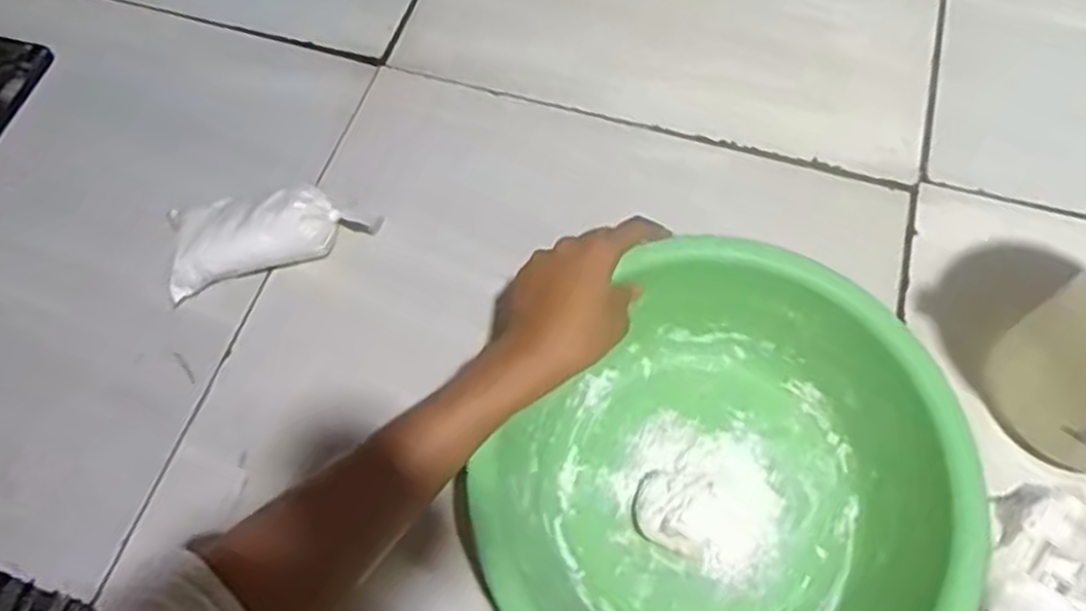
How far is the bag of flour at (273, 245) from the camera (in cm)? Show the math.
Edge pixels: (168, 287), (383, 217)
Real size: about 18.7 cm
Size in pixels = sqrt((383 - 168)^2 + (287 - 217)^2) = 226 px
Focal length: about 800 px
Depth = focal length * real size / size in pixels = 800 * 18.7 / 226 = 66.2 cm
